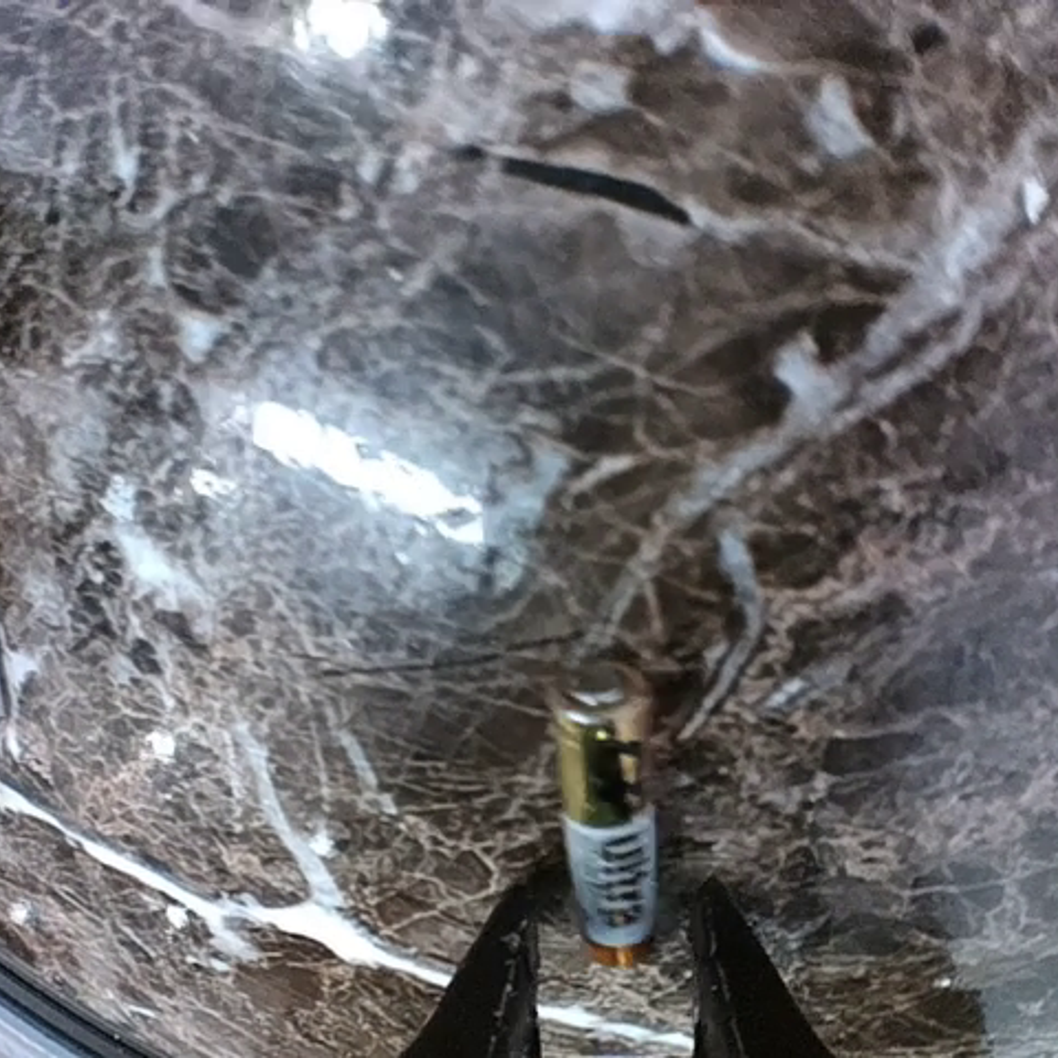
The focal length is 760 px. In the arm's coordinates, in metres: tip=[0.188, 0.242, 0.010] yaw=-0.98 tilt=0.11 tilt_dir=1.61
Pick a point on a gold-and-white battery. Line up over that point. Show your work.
Gold-and-white battery: pixel (600, 704)
Going straight down, the gripper lands at: (614, 914)
Offset right in the image ≈ 0.000 m
Offset up in the image ≈ 0.035 m
Image right, in the arm's axes = (cos(yaw), sin(yaw)) = (cos(-0.98), sin(-0.98)) = (0.557, -0.830)
Image up, in the arm's axes = (-sin(yaw), cos(yaw)) = (0.830, 0.557)
Move = offset right × image right + offset up × image up = 0.000 × (0.557, -0.830) + 0.035 × (0.830, 0.557) = (0.029, 0.019) m
New position = tip + move = (0.188, 0.242) + (0.029, 0.019) = (0.217, 0.261) m
Distance to move = √(0.029² + 0.019²) = 0.035 m
Lined up before moving (within 0.02 m)? 0.035 ≥ 0.02, so no
